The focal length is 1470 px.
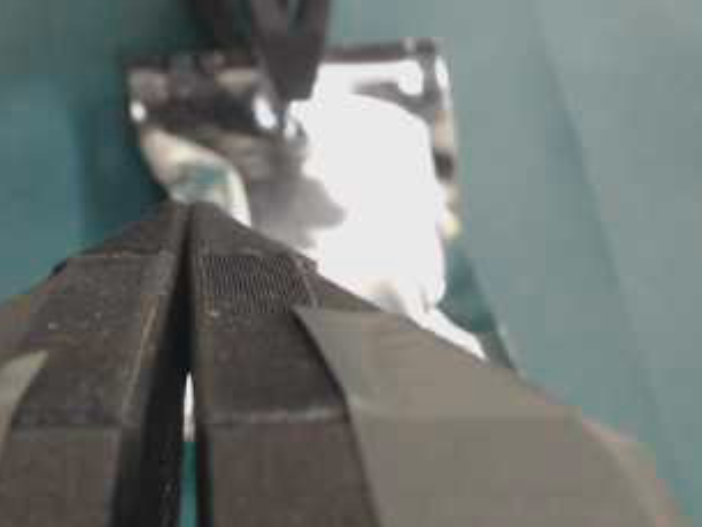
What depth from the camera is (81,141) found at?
0.531 metres

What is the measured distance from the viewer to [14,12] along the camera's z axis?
1.886 ft

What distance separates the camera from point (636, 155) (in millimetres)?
566

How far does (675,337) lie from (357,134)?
5.23 inches

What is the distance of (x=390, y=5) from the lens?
606mm

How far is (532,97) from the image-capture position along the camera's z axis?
57.9 centimetres

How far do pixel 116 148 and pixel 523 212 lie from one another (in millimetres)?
150

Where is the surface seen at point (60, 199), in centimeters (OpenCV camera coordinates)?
(-10.2, -2.2, 51.0)

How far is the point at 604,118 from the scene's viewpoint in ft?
1.897

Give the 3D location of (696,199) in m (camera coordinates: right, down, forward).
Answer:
(0.127, -0.024, 0.554)

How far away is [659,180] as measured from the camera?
558mm

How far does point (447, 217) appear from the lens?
52.0 cm

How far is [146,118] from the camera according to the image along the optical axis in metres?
0.526

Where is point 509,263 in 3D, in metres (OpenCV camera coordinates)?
(0.055, 0.000, 0.518)

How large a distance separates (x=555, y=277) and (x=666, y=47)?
147mm
